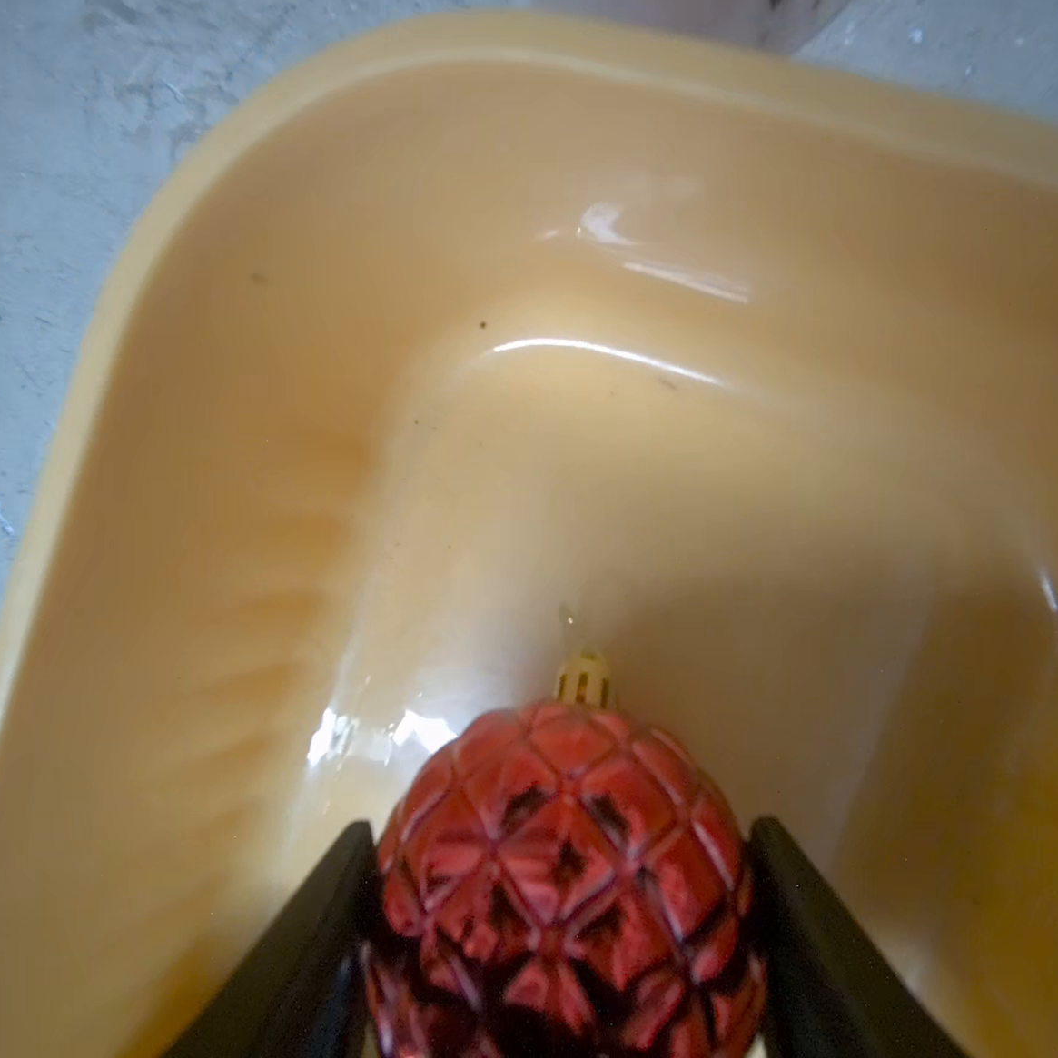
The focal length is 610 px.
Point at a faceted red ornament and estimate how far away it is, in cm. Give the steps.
Pixel: (568, 882)
Edge pixels: (383, 880), (750, 880)
Apparent span = 750 − 383 = 367 px
True span ≈ 4.5 cm
Distance = focal length × true span / apparent span = 610 × 4.5 / 367 = 7.5 cm
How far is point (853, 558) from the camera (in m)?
0.12
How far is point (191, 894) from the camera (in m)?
0.12
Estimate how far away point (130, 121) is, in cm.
15.6
